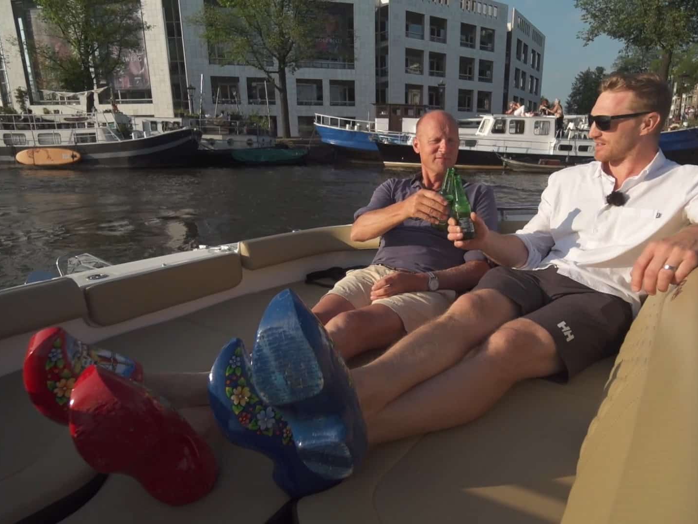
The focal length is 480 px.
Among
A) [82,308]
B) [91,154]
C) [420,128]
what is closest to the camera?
[82,308]

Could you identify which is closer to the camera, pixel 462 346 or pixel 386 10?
pixel 462 346

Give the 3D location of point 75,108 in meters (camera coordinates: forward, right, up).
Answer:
(22.55, -12.01, 6.79)

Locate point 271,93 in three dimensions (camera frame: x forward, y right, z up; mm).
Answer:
(29786, -4602, 10212)

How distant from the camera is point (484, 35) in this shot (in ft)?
114

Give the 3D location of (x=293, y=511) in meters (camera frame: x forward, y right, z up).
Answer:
(1.12, -0.12, -0.57)

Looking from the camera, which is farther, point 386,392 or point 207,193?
point 207,193

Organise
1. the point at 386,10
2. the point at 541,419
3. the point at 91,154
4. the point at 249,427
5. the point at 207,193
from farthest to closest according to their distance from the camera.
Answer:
1. the point at 386,10
2. the point at 91,154
3. the point at 207,193
4. the point at 541,419
5. the point at 249,427

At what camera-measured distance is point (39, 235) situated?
8.03 meters

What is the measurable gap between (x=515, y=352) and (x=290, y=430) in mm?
708

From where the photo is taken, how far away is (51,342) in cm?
117

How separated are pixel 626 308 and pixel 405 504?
1039 mm

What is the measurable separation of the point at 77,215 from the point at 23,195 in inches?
134

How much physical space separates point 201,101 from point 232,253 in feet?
83.1

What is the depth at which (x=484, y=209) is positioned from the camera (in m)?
2.30

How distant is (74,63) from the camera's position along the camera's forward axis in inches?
1021

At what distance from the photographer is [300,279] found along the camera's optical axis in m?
2.89

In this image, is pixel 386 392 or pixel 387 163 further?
pixel 387 163

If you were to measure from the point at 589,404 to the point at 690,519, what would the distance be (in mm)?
1077

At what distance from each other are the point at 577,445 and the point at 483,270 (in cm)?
107

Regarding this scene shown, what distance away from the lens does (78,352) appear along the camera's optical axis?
1.21 m

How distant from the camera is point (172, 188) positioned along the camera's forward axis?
13029 mm

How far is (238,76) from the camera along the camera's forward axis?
2848 cm
